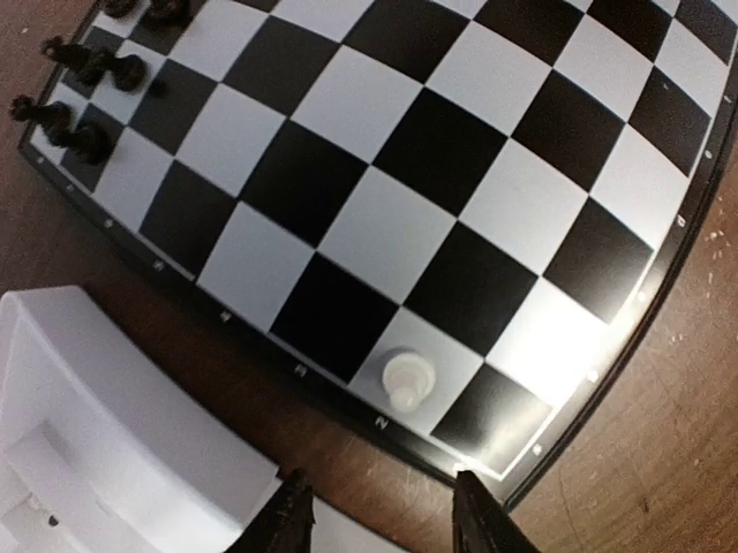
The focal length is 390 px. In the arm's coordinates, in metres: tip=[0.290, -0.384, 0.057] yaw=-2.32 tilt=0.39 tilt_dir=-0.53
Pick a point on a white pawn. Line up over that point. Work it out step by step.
White pawn: pixel (408, 377)
Where the gripper would land: (391, 442)
Gap right in the image: about 0.005 m
Gap up in the image: about 0.024 m
Image right, in the arm's axes = (cos(yaw), sin(yaw)) = (cos(-2.32), sin(-2.32)) = (-0.681, -0.732)
Image up, in the arm's axes = (-sin(yaw), cos(yaw)) = (0.732, -0.681)
Move = gap right * image right + gap up * image up = 0.005 * (-0.681, -0.732) + 0.024 * (0.732, -0.681) = (0.014, -0.020) m
New position = tip + move = (0.290, -0.384) + (0.014, -0.020) = (0.304, -0.404) m
Distance to move = sqrt(0.014^2 + (-0.020)^2) = 0.024 m
Lined up before the move (within 0.02 m)? 0.024 >= 0.02, so no
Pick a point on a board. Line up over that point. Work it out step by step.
Board: pixel (469, 184)
Where the gripper would land: (391, 442)
Gap right in the image: about 0.024 m
Gap up in the image: about 0.083 m
Image right, in the arm's axes = (cos(yaw), sin(yaw)) = (cos(-2.32), sin(-2.32)) = (-0.681, -0.732)
Image up, in the arm's axes = (-sin(yaw), cos(yaw)) = (0.732, -0.681)
Move = gap right * image right + gap up * image up = 0.024 * (-0.681, -0.732) + 0.083 * (0.732, -0.681) = (0.044, -0.074) m
New position = tip + move = (0.290, -0.384) + (0.044, -0.074) = (0.334, -0.458) m
Distance to move = sqrt(0.044^2 + (-0.074)^2) = 0.086 m
Lined up before the move (within 0.02 m)? 0.086 >= 0.02, so no
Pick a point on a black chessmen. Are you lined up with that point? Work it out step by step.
Black chessmen: pixel (88, 141)
Where the gripper would land: (391, 442)
Gap right in the image: about -0.121 m
Gap up in the image: about 0.110 m
Image right, in the arm's axes = (cos(yaw), sin(yaw)) = (cos(-2.32), sin(-2.32)) = (-0.681, -0.732)
Image up, in the arm's axes = (-sin(yaw), cos(yaw)) = (0.732, -0.681)
Move = gap right * image right + gap up * image up = -0.121 * (-0.681, -0.732) + 0.110 * (0.732, -0.681) = (0.163, 0.014) m
New position = tip + move = (0.290, -0.384) + (0.163, 0.014) = (0.453, -0.370) m
Distance to move = sqrt(0.163^2 + 0.014^2) = 0.164 m
Lined up (within 0.02 m)? 0.164 >= 0.02, so no
